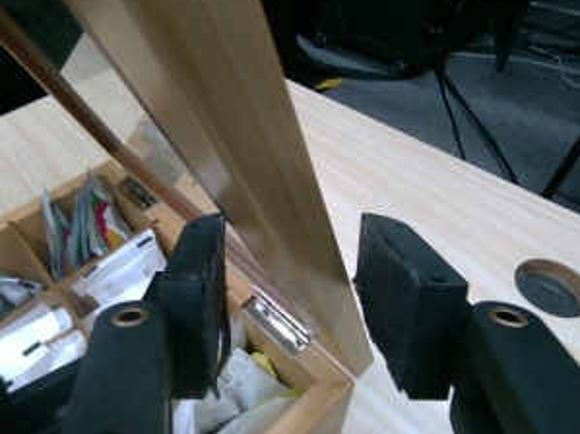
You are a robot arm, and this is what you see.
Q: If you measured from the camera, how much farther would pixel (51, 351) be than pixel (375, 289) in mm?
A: 120 mm
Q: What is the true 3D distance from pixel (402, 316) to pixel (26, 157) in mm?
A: 464 mm
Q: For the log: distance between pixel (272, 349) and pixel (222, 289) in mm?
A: 142 mm
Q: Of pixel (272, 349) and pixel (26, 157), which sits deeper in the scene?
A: Pixel (26, 157)
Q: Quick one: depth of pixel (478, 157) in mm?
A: 1380 mm
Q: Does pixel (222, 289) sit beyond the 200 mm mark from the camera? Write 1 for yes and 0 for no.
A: 0
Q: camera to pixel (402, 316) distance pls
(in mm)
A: 77 mm
